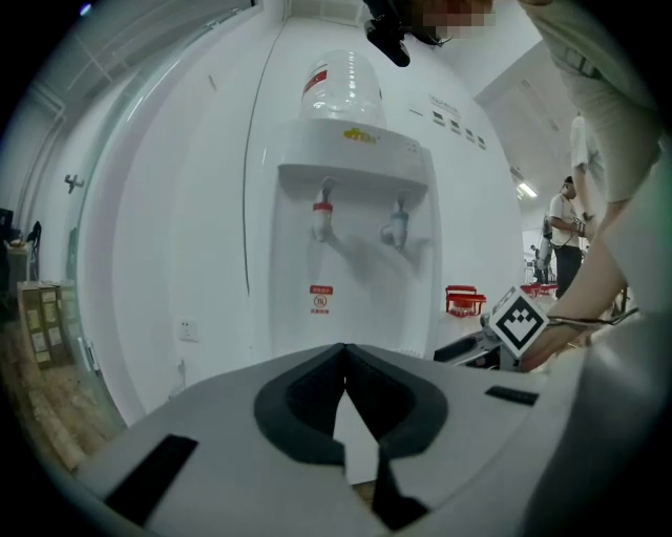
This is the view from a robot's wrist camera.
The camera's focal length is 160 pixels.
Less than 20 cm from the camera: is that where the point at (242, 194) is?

No.

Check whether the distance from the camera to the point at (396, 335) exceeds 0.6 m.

No.

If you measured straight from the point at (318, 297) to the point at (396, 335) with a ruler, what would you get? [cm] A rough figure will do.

Roughly 15 cm.

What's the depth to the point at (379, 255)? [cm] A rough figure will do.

Roughly 25 cm.

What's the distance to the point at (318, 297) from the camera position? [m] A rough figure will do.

Roughly 0.24 m.

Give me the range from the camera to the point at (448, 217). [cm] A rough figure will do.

Roughly 60 cm.

